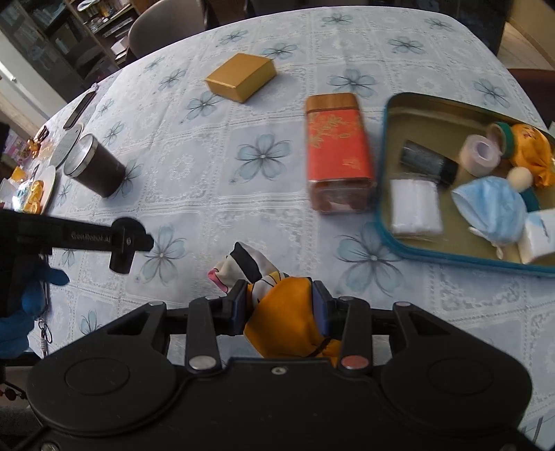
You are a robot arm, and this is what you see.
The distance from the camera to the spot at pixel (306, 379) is 5.2 centimeters.
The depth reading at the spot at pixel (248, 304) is 12.6 centimeters.
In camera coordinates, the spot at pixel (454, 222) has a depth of 23.7 centimeters.
